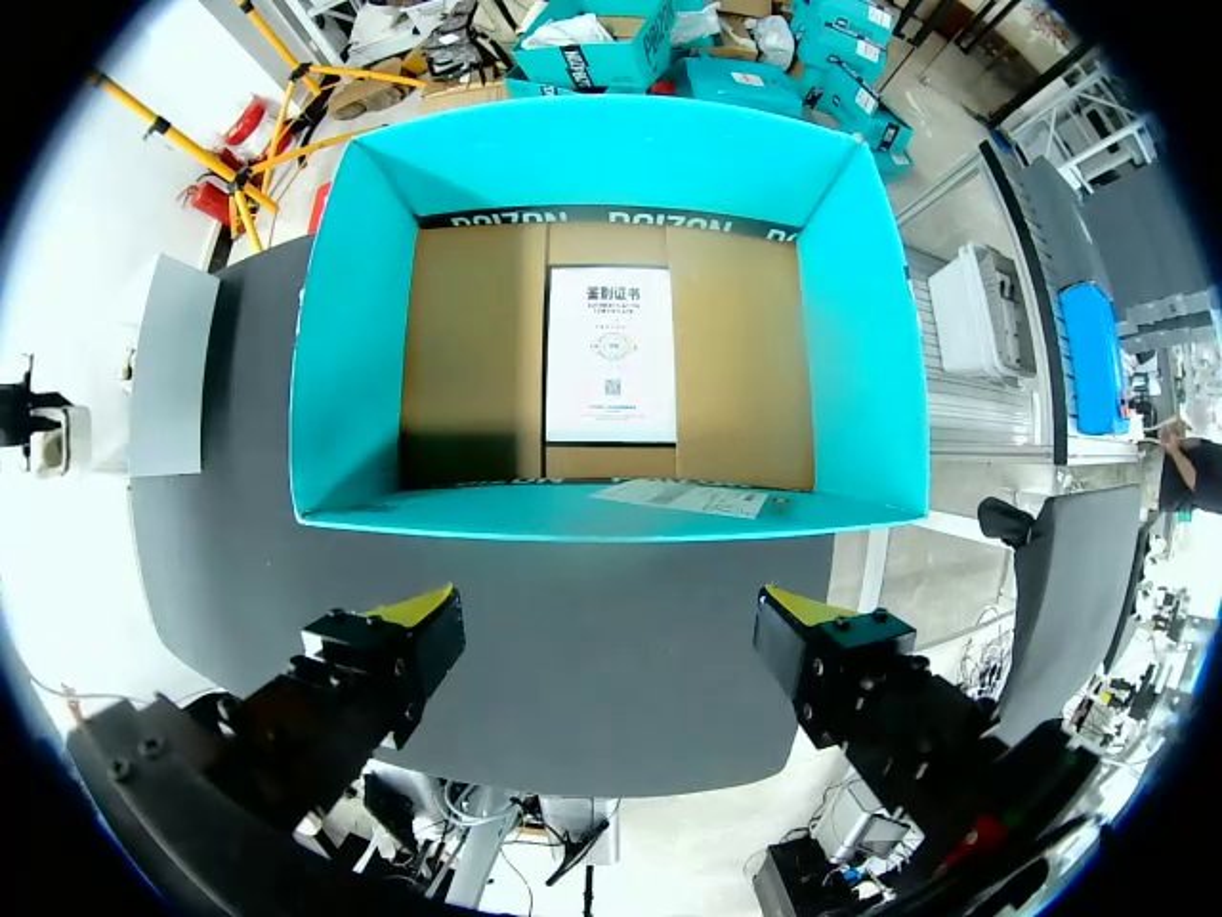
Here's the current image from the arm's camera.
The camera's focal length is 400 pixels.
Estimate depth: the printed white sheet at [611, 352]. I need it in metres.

The printed white sheet at [611, 352] sits about 0.347 m away.

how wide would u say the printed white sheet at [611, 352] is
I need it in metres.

Looks like 0.113 m.

